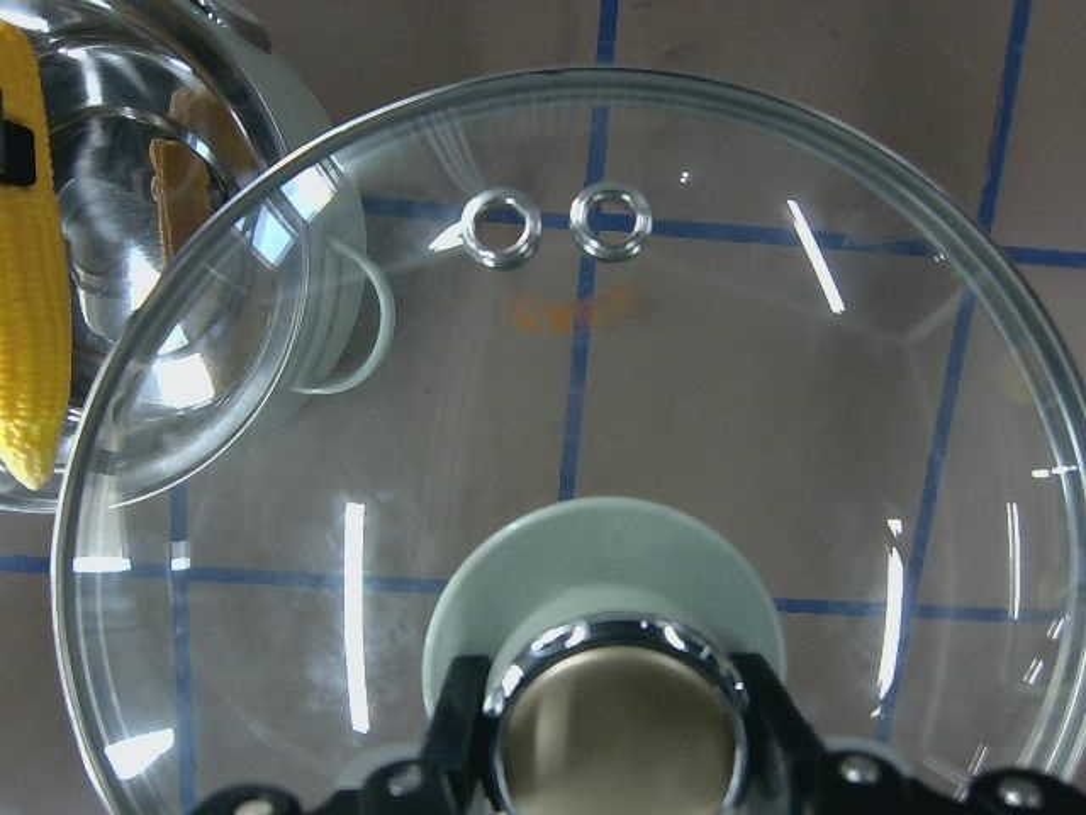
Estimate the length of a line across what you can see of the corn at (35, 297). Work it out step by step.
True size ≈ 18.0 cm
Edge pixels: (35, 60), (35, 488)
Size in pixels = 488 - 60 = 428 px
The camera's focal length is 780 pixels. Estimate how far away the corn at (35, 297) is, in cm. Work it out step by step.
Depth = focal length · true size / size in pixels = 780 · 18.0 / 428 = 32.8 cm
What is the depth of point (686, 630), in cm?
13.2
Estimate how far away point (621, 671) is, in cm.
12.7
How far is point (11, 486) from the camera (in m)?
0.365
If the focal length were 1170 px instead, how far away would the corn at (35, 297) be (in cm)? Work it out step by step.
Depth = focal length · true size / size in pixels = 1170 · 18.0 / 428 = 49.2 cm
